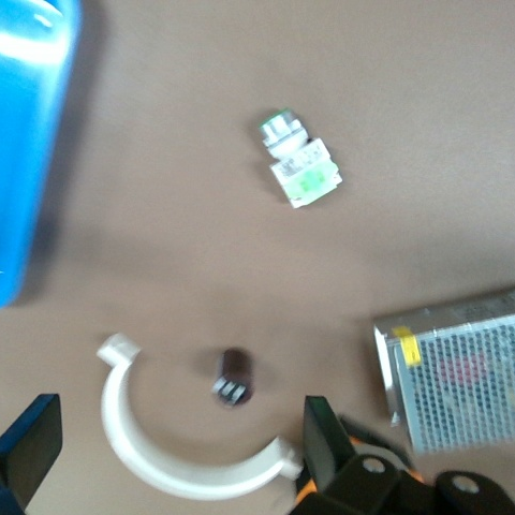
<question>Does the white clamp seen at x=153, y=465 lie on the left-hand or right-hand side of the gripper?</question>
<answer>left</answer>
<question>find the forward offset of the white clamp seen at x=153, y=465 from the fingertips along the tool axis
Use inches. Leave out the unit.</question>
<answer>7.8</answer>
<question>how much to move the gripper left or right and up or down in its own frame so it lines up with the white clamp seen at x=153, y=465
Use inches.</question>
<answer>left by 1.5, then down by 5.5</answer>
